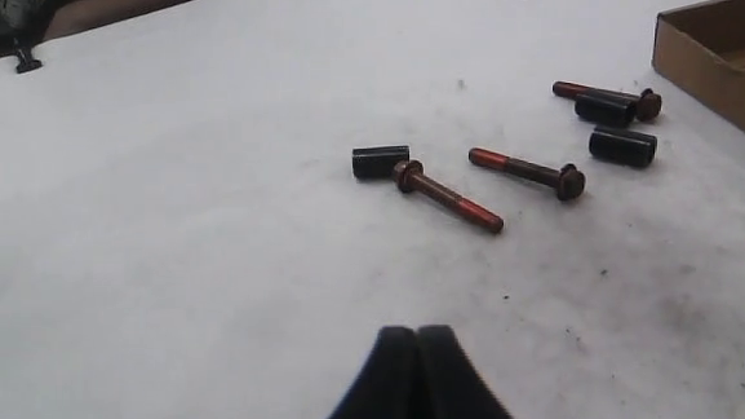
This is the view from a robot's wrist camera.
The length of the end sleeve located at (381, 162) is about 3.4 cm.
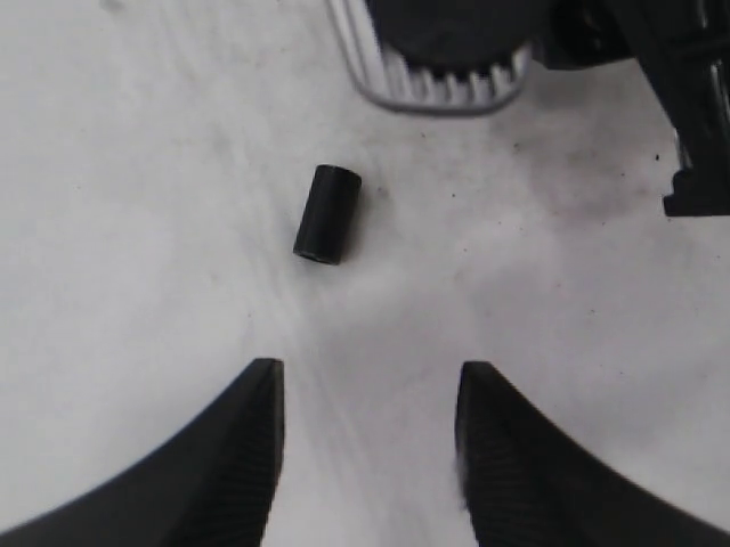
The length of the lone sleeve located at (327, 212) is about 3.5 cm.
